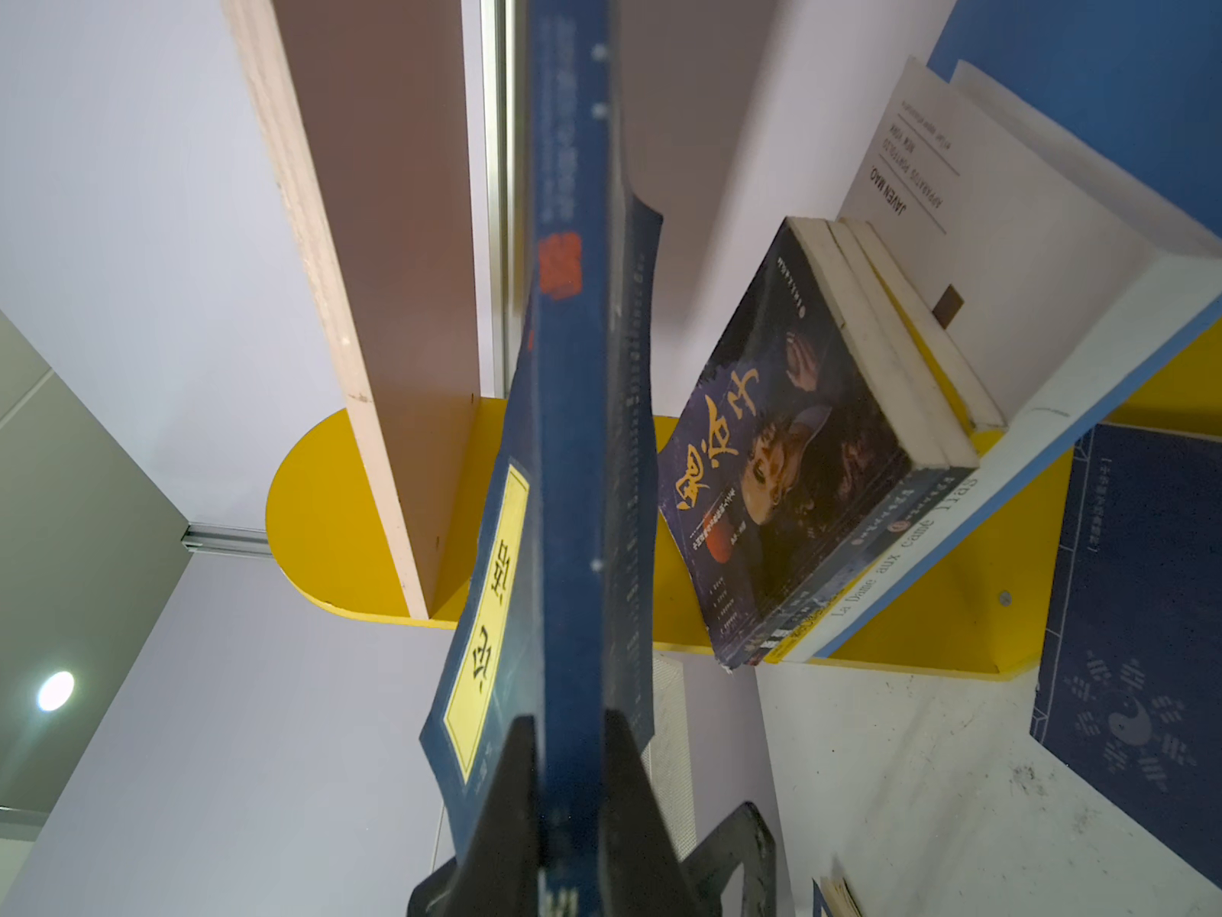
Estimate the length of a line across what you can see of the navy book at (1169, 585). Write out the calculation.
True size ≈ 18.6 cm
Edge pixels: (1169, 433), (1169, 847)
Apparent size = 847 − 433 = 414 px
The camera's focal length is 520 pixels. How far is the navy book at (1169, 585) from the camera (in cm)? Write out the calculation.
Distance from the camera = focal length × true size ÷ apparent size = 520 × 18.6 ÷ 414 = 23.4 cm
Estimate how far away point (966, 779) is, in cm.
38.0
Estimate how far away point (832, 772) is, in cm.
55.0
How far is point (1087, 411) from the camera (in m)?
0.18
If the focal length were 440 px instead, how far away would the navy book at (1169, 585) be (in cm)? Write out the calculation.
Distance from the camera = focal length × true size ÷ apparent size = 440 × 18.6 ÷ 414 = 19.8 cm
